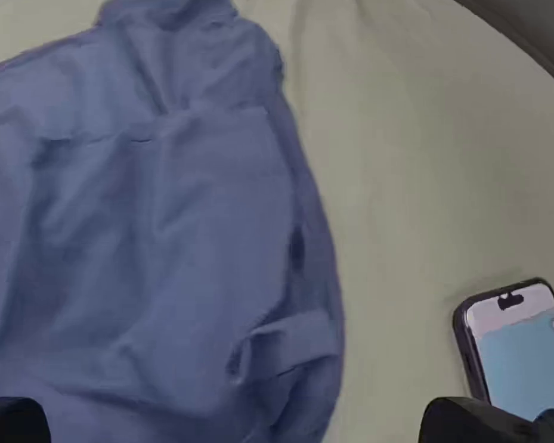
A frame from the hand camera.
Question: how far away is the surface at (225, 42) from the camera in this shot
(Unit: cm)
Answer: Relative to the camera, the surface at (225, 42) sits at a depth of 30.9 centimetres.

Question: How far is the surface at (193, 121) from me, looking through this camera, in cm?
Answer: In camera coordinates, the surface at (193, 121) has a depth of 23.2 centimetres.

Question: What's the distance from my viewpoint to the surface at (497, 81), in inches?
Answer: From where the picture was taken, the surface at (497, 81) is about 13.1 inches away.

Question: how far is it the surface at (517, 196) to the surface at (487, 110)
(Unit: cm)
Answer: A straight line from the surface at (517, 196) to the surface at (487, 110) would be 11.3 centimetres long.

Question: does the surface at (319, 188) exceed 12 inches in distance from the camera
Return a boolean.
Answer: False

